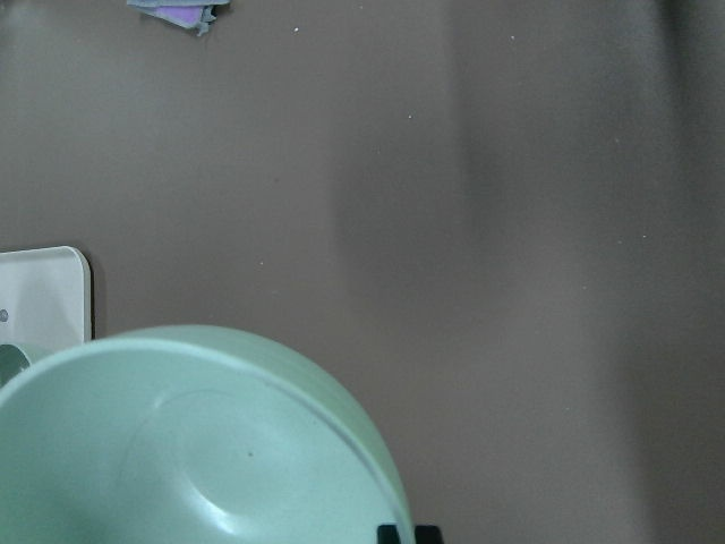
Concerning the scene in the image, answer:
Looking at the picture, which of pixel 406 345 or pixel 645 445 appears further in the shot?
pixel 406 345

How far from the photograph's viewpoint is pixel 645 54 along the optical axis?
29.7 cm

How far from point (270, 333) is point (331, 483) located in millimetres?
260

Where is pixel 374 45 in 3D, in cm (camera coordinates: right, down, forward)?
(0.8, -16.7, 39.0)

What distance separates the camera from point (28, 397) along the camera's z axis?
17.3cm

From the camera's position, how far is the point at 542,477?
32.5 cm

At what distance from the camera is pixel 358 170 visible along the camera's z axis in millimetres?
397

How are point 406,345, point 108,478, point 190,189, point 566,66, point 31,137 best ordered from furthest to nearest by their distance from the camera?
point 31,137, point 190,189, point 406,345, point 566,66, point 108,478

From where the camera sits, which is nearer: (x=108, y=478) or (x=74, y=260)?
(x=108, y=478)

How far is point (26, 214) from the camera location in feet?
2.125

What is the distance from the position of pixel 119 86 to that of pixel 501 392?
0.490m

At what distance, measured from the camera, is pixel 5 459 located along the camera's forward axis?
173mm

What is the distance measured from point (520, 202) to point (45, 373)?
10.67 inches

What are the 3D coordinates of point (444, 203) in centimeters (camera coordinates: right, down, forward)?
(5.5, -4.6, 36.0)

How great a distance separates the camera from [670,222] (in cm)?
29.0

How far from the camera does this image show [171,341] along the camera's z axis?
0.610 ft

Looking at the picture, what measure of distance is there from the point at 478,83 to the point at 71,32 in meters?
0.507

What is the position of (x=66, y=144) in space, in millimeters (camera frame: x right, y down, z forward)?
(-344, -145, 605)

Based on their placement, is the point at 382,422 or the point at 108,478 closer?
the point at 108,478

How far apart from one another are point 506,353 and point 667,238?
11.4 cm

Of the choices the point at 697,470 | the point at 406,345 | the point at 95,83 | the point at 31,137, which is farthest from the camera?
the point at 31,137

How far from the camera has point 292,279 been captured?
42.8 cm

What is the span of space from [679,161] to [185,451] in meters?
0.288
